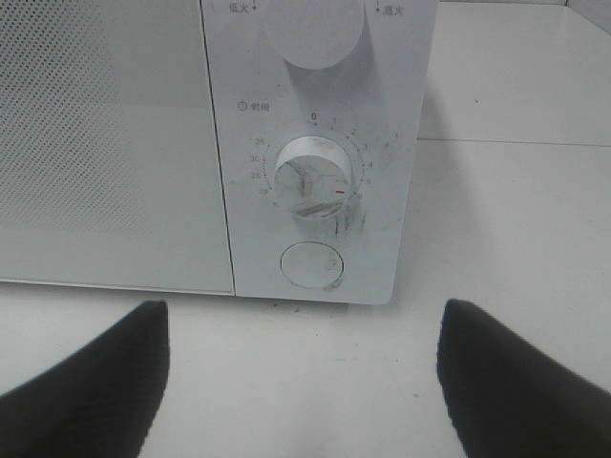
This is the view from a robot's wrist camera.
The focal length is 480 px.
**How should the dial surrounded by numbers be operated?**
Grip its sides and rotate gently

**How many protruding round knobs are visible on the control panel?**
Two knobs

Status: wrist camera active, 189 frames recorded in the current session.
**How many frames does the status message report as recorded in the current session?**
The status message reports 189 frames recorded.

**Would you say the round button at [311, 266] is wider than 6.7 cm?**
No

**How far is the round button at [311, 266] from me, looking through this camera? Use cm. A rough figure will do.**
I'd say 27 cm.

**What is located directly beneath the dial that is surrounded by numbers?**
A flat circular button is directly beneath the numbered dial.

